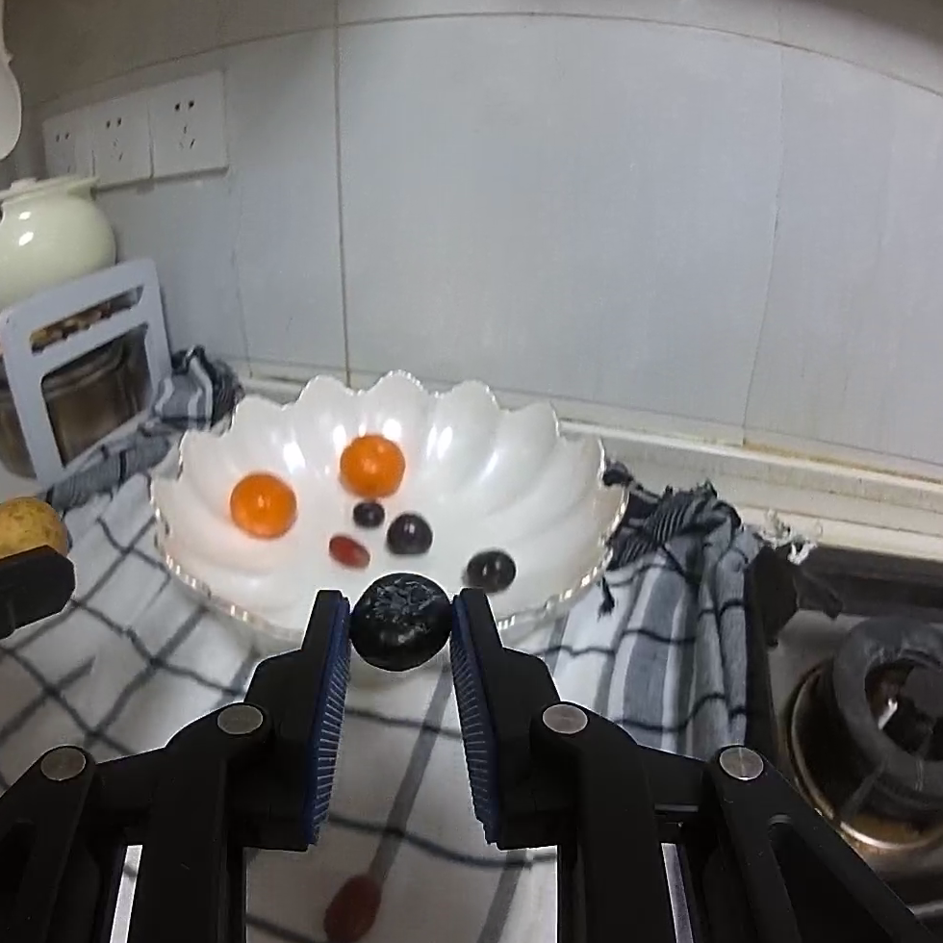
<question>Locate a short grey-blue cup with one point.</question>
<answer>No short grey-blue cup in view</answer>
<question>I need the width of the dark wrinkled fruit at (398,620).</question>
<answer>2.2 centimetres</answer>
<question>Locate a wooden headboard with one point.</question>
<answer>Can't see any wooden headboard</answer>
